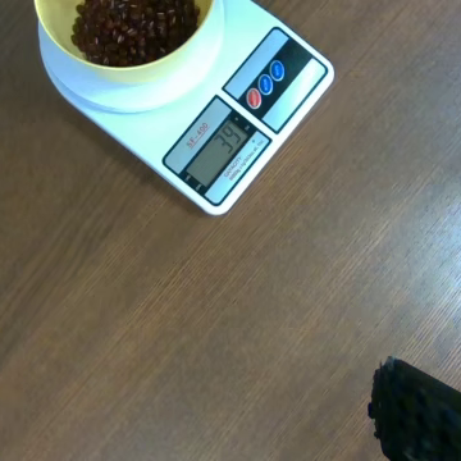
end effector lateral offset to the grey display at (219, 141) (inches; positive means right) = 1.0
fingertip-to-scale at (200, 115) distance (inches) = 10.0
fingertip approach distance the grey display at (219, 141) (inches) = 9.6
